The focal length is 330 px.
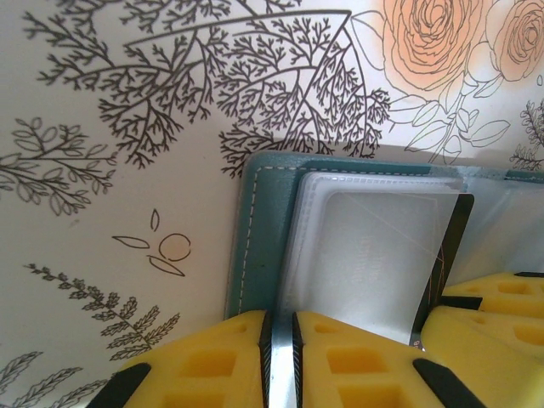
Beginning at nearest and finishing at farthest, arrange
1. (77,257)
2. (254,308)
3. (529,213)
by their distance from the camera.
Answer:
(77,257) < (254,308) < (529,213)

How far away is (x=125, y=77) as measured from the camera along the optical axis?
0.200ft

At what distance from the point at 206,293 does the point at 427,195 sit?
6.8 centimetres

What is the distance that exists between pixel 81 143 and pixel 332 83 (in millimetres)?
57

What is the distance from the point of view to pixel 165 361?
0.209ft

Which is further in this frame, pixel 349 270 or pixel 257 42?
pixel 349 270

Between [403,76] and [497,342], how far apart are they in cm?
7.8

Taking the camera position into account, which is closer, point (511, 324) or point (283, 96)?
point (283, 96)

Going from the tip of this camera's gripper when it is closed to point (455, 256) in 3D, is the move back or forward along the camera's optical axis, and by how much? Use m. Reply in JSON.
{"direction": "forward", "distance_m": 0.024}

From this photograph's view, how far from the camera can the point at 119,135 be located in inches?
2.52

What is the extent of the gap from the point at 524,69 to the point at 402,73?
56 mm

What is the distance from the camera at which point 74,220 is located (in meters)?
0.07

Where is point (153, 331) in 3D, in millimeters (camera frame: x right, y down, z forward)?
(-30, 32, 82)

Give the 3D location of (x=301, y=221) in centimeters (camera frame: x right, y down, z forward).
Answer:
(0.6, 0.4, 8.1)

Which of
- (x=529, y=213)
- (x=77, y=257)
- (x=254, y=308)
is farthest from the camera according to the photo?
(x=529, y=213)

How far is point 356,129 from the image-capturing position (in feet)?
0.29

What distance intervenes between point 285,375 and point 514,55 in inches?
4.92

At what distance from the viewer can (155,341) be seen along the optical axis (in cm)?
8.4

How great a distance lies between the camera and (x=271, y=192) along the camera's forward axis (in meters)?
0.08

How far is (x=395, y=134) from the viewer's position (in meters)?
0.10

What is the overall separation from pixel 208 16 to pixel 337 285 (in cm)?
7.3

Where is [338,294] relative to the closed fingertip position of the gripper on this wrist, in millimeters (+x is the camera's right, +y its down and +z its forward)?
(16, -9, 1)

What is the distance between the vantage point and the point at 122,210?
6.9 centimetres

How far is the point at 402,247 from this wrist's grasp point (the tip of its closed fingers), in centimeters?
4.3

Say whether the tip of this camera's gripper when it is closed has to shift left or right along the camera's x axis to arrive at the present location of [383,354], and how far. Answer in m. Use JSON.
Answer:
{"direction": "right", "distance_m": 0.020}

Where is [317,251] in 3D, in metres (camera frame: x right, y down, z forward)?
(0.011, 0.012, 0.086)

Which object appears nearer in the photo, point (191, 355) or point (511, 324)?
point (191, 355)
